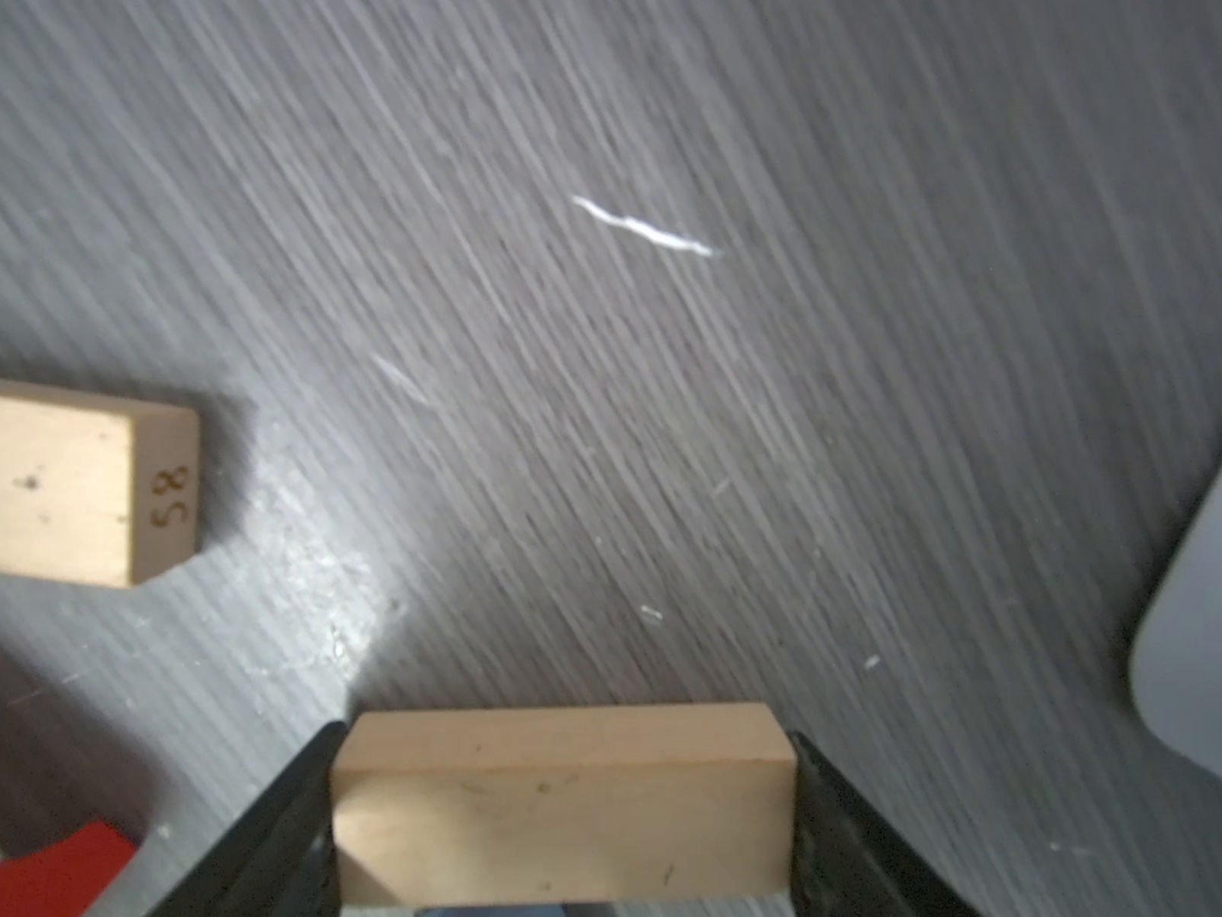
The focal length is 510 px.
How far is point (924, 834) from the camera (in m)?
0.10
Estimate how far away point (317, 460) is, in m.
0.09
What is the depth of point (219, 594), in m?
0.09
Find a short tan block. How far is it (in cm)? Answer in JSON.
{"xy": [598, 804], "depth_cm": 7.9}
